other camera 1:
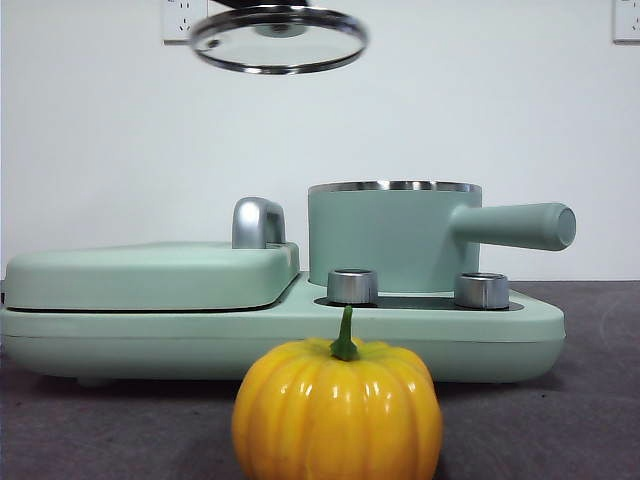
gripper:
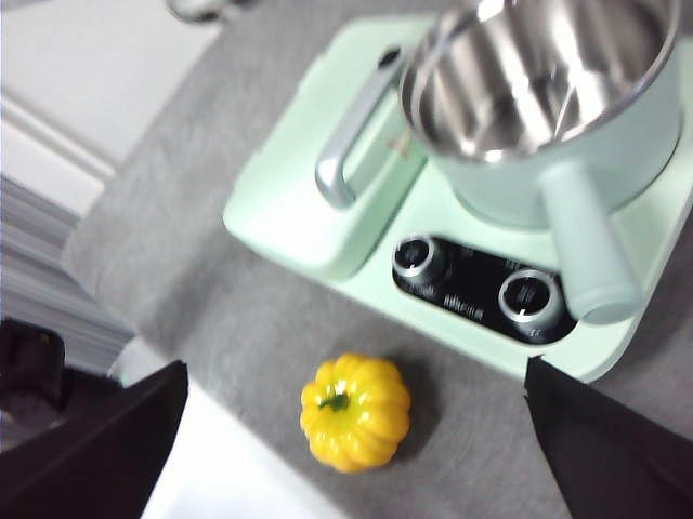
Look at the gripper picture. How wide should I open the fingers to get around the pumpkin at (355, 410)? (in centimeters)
8.0
